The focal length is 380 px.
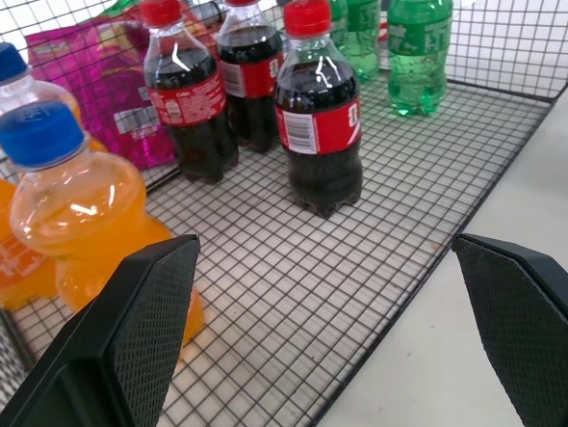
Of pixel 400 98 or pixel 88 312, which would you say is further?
pixel 400 98

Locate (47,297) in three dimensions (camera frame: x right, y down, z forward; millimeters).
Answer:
(-178, 63, 288)

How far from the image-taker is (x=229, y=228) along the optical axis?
31.9 cm

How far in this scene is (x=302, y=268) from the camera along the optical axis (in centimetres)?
27.6

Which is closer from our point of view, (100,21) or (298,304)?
(298,304)

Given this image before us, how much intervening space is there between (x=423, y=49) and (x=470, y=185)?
0.456 ft

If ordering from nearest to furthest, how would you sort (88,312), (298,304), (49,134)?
(88,312)
(49,134)
(298,304)

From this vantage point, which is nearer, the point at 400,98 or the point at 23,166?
the point at 23,166

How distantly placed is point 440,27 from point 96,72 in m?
0.335

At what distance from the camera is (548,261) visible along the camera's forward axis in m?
0.074

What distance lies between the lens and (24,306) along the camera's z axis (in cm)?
28.4

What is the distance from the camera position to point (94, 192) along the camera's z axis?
0.525ft

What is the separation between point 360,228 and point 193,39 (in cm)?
19.9

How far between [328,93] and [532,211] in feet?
0.594

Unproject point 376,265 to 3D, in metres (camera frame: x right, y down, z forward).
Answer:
(0.066, 0.037, 0.268)

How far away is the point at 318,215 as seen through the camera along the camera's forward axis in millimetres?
316

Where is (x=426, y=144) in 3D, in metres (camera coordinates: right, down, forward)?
(0.139, -0.068, 0.368)

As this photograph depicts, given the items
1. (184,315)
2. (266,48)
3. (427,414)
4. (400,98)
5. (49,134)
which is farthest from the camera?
(400,98)

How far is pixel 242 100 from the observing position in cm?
34.2

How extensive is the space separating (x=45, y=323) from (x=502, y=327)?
29.2 centimetres

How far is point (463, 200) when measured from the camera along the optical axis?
30.2 centimetres

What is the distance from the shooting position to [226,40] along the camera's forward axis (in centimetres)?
31.7

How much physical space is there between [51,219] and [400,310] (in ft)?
0.643
